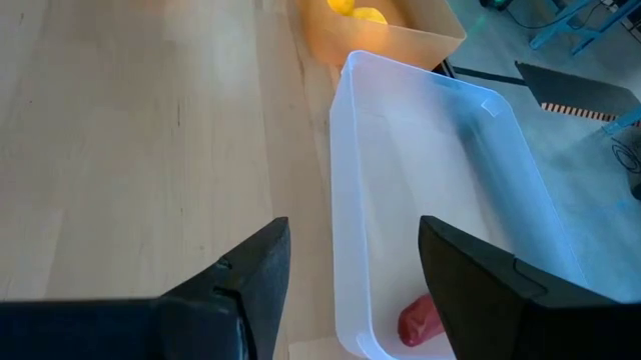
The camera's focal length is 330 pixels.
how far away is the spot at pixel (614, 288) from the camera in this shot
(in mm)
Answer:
1465 mm
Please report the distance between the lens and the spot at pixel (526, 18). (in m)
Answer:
3.034 m
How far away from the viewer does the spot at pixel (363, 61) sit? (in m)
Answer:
0.319 m
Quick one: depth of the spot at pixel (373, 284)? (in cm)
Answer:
25.9 cm
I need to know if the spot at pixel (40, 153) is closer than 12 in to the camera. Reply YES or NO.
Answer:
YES
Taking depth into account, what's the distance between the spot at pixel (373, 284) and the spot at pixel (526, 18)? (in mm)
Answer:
3722 mm
